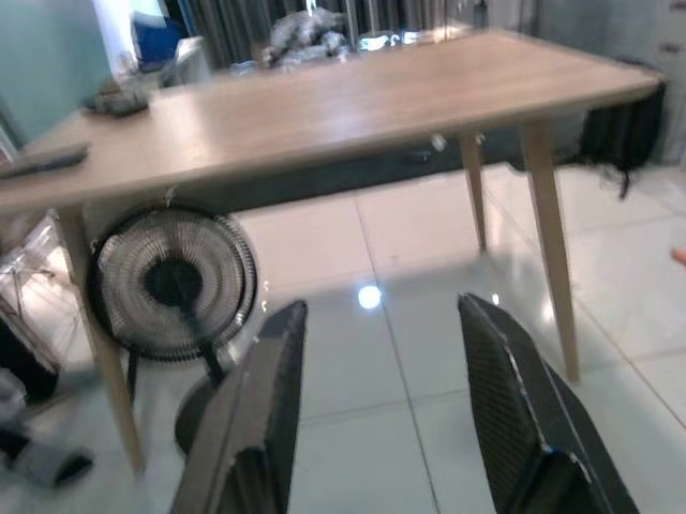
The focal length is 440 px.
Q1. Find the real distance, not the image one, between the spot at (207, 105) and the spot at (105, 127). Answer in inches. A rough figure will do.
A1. 8 inches

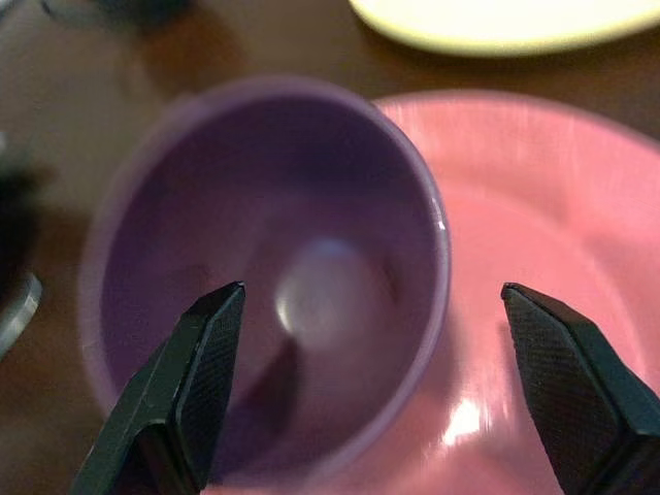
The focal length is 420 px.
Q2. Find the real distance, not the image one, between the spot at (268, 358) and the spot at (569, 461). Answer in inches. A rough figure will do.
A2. 4 inches

